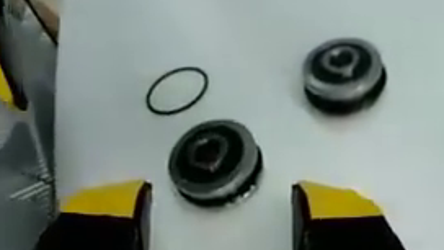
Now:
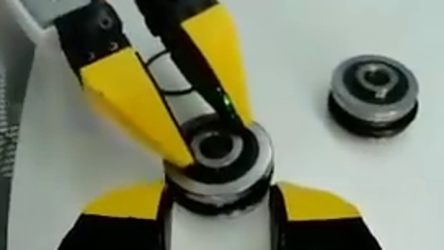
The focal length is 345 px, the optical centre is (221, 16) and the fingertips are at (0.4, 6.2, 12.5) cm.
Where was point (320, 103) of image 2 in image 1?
[297, 90]
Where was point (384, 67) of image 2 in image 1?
[347, 48]
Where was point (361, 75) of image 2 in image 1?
[326, 61]
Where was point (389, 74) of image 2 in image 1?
[351, 53]
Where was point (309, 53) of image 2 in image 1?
[285, 41]
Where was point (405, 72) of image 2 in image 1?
[367, 48]
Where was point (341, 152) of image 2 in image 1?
[321, 131]
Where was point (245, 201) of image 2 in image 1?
[239, 192]
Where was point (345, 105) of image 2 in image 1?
[315, 91]
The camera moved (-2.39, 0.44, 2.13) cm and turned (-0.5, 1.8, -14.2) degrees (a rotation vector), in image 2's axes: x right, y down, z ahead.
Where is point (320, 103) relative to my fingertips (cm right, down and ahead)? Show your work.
Same point in image 1: (297, 90)
Lens distortion: small
Without the rotation = (297, 90) rotated by (0.5, -1.8, 14.2) degrees = (266, 101)
Shift in x = 266 - 320 = -54 px
Pixels from centre = 266 - 221 = 45 px
Depth = (focal length * move right - pixels from centre * move ahead) / shift = (345 * (-2.39) - 45 * 2.13) / (-54) = (-824.55 - 95.85) / (-54) = -920.4 / (-54) = 17.0 cm
Right of the camera: about 5.2 cm
Down from the camera: about 4.5 cm
Offset = (right, down, depth) - fingertips = (5.2, 4.5, 17.0) - (0.4, 6.2, 12.5) = (4.8, -1.7, 4.5) cm
Would closing now pinch that exact spot? no
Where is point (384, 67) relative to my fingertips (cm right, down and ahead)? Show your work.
Same point in image 1: (347, 48)
Lens distortion: too large to triangulate
Estimated depth: about 14.7 cm
Right of the camera: about 7.6 cm
Down from the camera: about 2.4 cm
Offset = (right, down, depth) - fingertips = (7.6, 2.4, 14.7) - (0.4, 6.2, 12.5) = (7.2, -3.8, 2.2) cm
Would closing now pinch that exact spot? no
